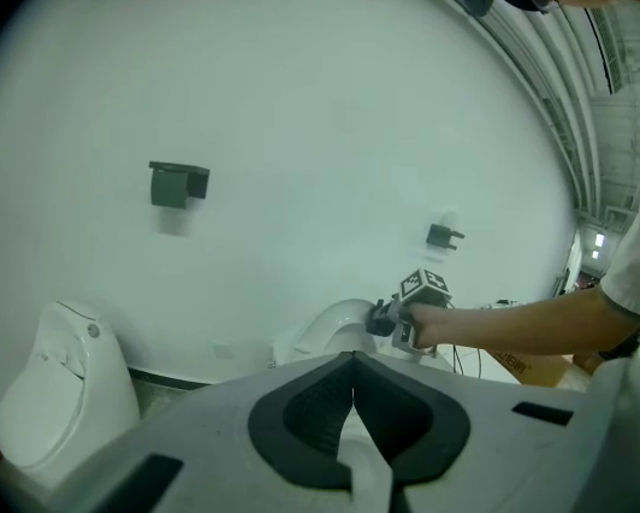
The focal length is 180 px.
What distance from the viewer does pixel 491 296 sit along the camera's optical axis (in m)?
1.09

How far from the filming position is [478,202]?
0.81 meters

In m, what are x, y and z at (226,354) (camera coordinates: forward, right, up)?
(0.773, -0.455, -0.459)

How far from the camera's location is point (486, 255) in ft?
3.09

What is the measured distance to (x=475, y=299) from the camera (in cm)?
104.1

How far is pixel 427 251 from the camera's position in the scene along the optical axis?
32.49 inches

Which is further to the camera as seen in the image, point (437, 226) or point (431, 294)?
point (437, 226)

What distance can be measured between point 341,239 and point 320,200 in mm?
171

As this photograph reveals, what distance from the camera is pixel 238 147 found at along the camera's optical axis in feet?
1.84

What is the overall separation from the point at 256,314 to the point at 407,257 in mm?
732

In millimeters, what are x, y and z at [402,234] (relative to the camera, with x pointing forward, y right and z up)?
(770, 372, 104)

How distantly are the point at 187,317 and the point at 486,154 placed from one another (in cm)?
176.0

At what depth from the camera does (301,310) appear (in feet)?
2.56

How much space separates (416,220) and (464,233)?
387 millimetres

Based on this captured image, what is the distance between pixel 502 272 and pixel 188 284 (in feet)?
6.65

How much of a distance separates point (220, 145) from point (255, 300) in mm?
590

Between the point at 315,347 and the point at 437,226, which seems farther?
the point at 437,226

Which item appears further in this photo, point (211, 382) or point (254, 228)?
point (211, 382)

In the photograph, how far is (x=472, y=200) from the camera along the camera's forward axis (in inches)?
31.27

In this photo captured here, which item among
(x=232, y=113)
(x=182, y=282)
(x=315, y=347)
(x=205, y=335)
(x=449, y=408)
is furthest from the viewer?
(x=205, y=335)

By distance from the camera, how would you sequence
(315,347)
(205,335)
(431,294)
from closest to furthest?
1. (431,294)
2. (315,347)
3. (205,335)

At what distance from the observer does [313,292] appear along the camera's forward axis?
0.76 meters

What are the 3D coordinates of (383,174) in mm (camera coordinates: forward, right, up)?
(676, 249, 339)
